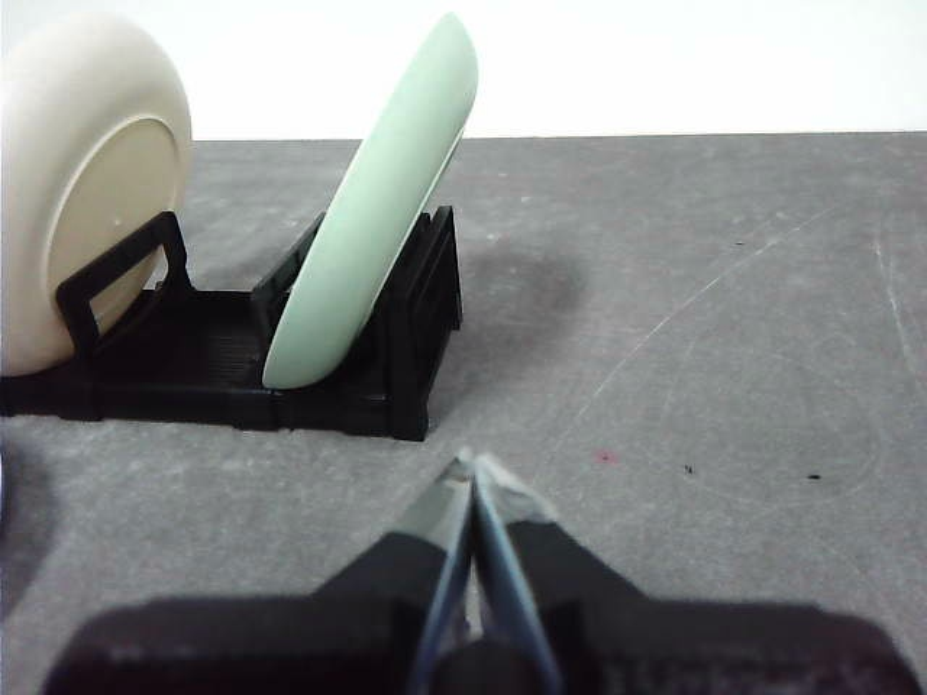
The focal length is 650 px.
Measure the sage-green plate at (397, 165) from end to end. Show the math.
Physical span ≈ 17.0 cm
Edges: (284, 387), (466, 31)
Span in the image = √((466 - 284)² + (387 - 31)²) = 400 px
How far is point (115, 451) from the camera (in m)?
0.333
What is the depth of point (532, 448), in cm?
31.8
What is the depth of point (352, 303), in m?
0.255
